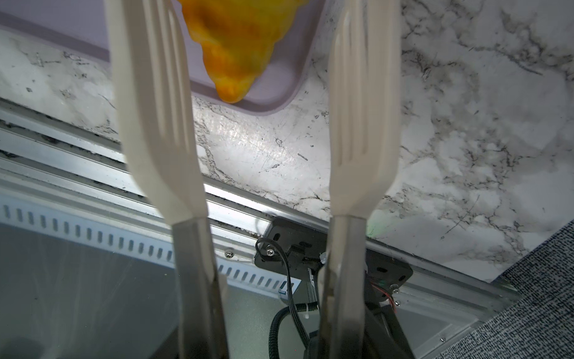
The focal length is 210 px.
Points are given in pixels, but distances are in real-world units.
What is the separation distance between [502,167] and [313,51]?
0.225 metres

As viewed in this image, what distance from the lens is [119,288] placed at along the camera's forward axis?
0.884ft

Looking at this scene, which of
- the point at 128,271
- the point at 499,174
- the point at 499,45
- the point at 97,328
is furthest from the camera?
the point at 97,328

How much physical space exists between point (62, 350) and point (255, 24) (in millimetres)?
531

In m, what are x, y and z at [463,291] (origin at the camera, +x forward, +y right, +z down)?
(0.317, 0.257, 0.153)

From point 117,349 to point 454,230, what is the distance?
52.5 centimetres

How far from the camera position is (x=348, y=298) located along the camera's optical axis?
0.071m

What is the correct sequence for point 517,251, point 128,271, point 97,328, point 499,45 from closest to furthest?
point 499,45 < point 128,271 < point 517,251 < point 97,328

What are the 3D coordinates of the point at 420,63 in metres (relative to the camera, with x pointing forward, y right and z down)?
(0.168, 0.106, -0.087)

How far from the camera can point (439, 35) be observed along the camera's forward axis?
0.523ft

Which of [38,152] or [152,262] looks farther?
[152,262]

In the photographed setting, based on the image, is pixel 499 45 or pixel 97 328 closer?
pixel 499 45

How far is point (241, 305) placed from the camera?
30.1 cm

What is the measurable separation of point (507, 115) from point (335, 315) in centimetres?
24.2

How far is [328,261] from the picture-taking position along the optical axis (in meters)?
0.078

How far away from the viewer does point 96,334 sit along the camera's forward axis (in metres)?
0.315

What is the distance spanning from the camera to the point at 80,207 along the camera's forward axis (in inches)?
8.18

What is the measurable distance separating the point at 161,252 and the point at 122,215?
59mm

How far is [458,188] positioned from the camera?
22.9cm

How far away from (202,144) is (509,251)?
39.7 cm

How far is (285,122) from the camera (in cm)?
18.2

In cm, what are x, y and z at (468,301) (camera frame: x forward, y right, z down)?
(33.0, 27.6, 17.3)
